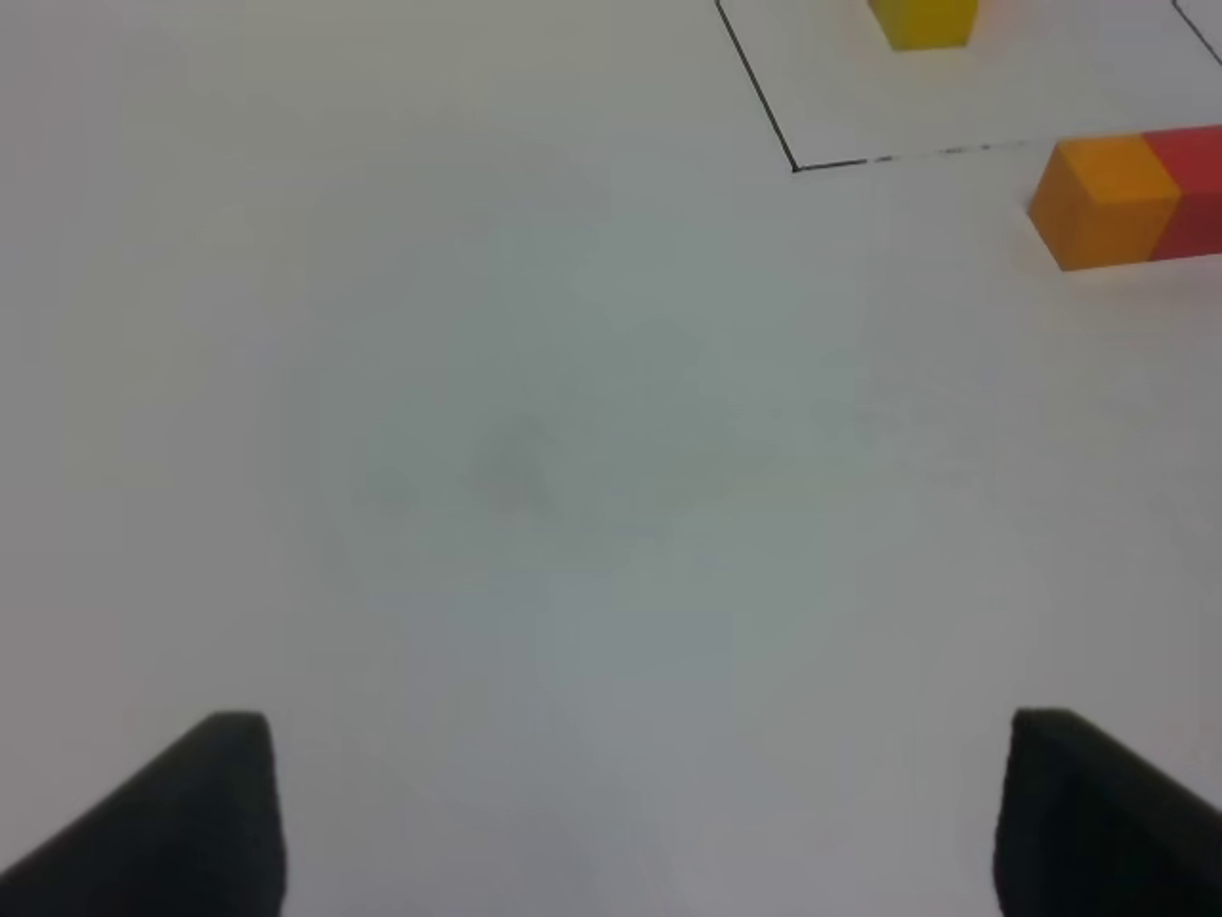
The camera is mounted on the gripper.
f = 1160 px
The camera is thirty-five centimetres above the table.
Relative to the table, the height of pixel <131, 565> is zero centimetres.
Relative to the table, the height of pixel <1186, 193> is four centimetres.
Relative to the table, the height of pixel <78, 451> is zero centimetres.
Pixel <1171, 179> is four centimetres above the table.
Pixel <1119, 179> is four centimetres above the table.
